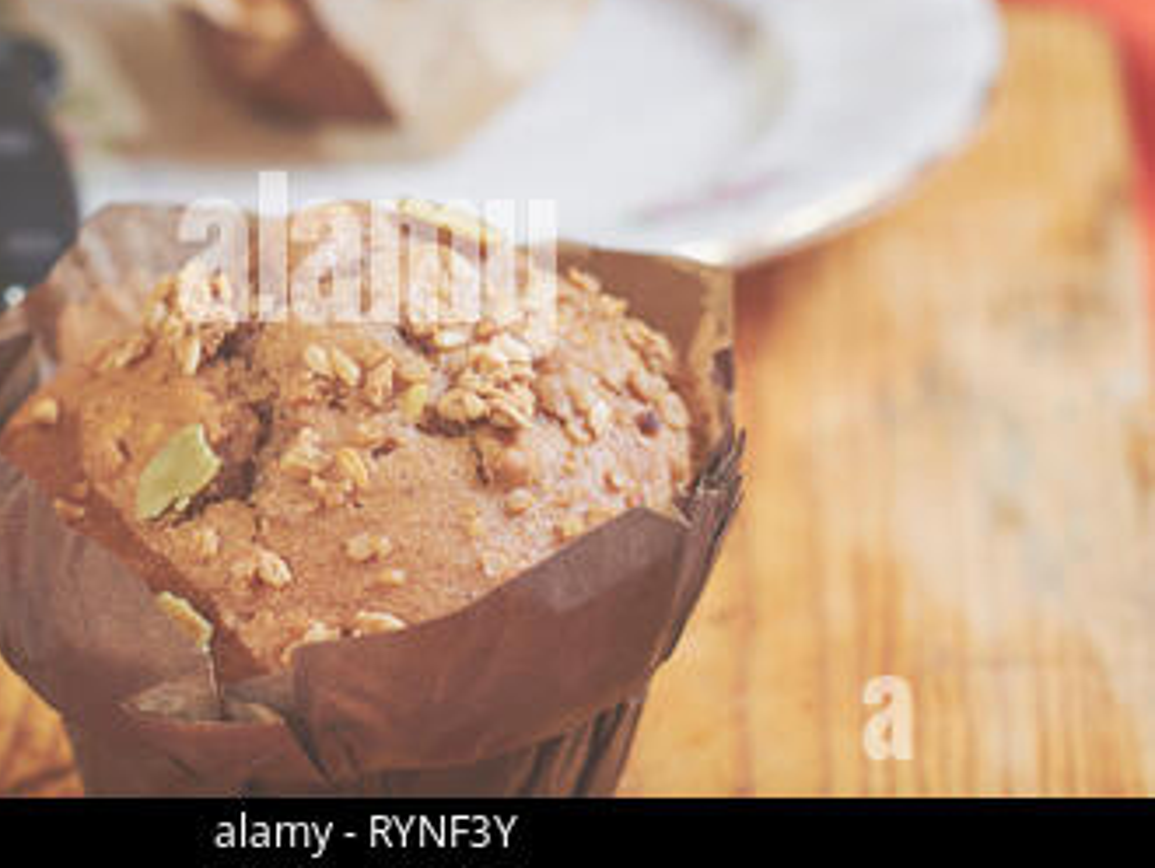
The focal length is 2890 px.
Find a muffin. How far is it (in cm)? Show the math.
Pixel: (358, 432)
Endpoints: (36, 481), (680, 383)
Apparent size = sqrt((680 - 36)^2 + (481 - 383)^2) = 651 px
Actual size: about 7.1 cm
Depth = focal length * actual size / apparent size = 2890 * 7.1 / 651 = 31.5 cm
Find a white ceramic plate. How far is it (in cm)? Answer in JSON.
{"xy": [631, 127], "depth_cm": 51.0}
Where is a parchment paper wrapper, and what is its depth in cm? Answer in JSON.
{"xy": [365, 691], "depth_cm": 30.1}
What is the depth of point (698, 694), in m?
0.378
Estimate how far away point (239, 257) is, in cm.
32.7
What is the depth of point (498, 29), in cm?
48.8
